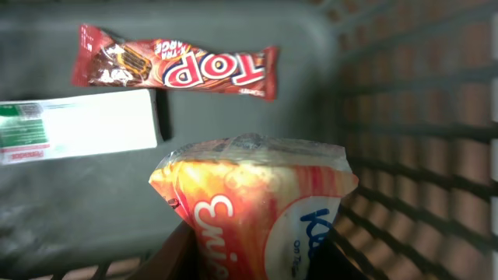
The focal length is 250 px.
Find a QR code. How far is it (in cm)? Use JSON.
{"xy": [32, 110], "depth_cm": 19.8}
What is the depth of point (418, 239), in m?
0.182
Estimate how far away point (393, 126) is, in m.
0.208
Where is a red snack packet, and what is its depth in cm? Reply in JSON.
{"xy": [165, 63], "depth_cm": 22.3}
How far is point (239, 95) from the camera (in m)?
0.258
